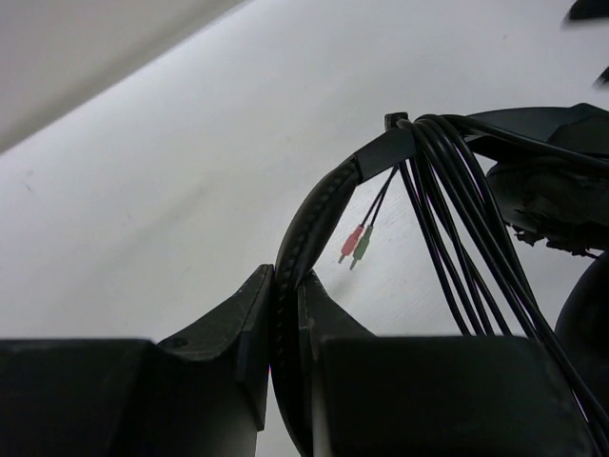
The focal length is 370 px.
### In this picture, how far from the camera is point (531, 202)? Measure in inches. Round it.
6 in

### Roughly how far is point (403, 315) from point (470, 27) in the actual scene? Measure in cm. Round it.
41 cm

